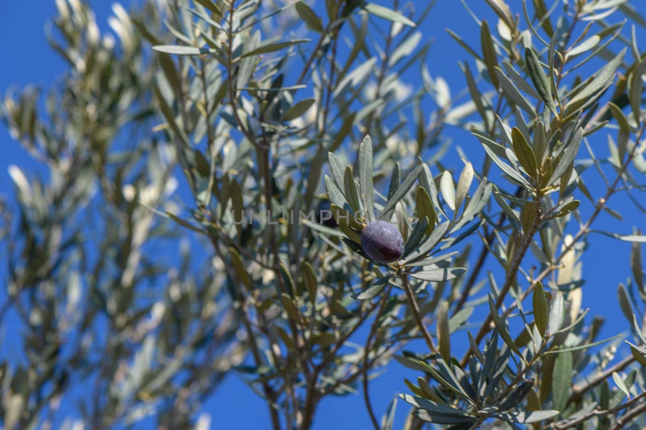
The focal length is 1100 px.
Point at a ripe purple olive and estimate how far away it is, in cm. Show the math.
Pixel: (382, 242)
Edge pixels: (365, 226), (399, 258)
Size in the image = √((399 − 365)² + (258 − 226)²) = 47 px
Physical size ≈ 2.2 cm
Distance = focal length × physical size ÷ size in the image = 1100 × 2.2 ÷ 47 = 51.5 cm
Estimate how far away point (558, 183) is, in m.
0.55
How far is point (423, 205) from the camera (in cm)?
53.5
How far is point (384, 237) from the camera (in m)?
0.51
